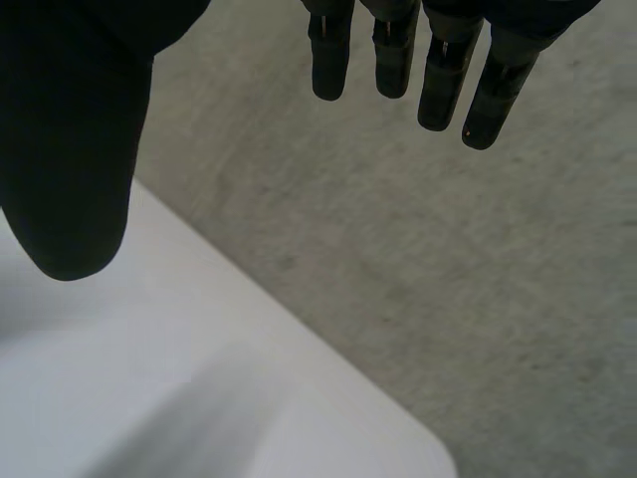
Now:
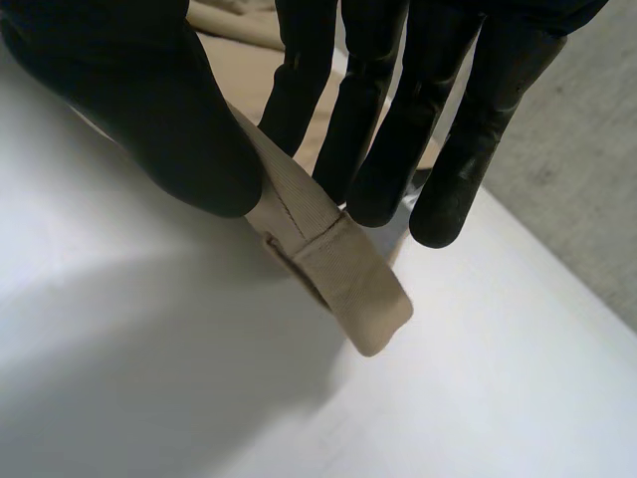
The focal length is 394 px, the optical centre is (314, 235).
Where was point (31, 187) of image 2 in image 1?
out of view
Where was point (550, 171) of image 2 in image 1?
[291, 258]
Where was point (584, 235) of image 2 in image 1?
[322, 306]
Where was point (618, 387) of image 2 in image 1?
[320, 444]
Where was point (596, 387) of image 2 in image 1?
[293, 454]
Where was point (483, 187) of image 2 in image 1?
[244, 274]
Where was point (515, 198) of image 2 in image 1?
[270, 281]
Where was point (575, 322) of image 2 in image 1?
[299, 392]
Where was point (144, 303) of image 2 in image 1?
out of view
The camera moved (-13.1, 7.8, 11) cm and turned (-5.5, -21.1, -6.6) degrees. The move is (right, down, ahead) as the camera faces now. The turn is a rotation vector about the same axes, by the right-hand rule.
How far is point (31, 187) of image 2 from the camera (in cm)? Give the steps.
Match in image 1: out of view, so can't triangulate
Depth ~ 15.5 cm
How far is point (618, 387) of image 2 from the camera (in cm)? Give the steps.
Match in image 1: (320, 444)
Lens distortion: small
Without the rotation = (320, 444) rotated by (5.5, 21.1, 6.6) degrees = (445, 417)
Shift in x = 445 - 618 = -173 px
Pixels from centre = 445 - 314 = 131 px
Depth = (focal length * move right - pixels from centre * move ahead) / shift = (394 * (-13.1) - 131 * 11) / (-173) = (-5161.4 - 1441) / (-173) = -6602.4 / (-173) = 38.2 cm
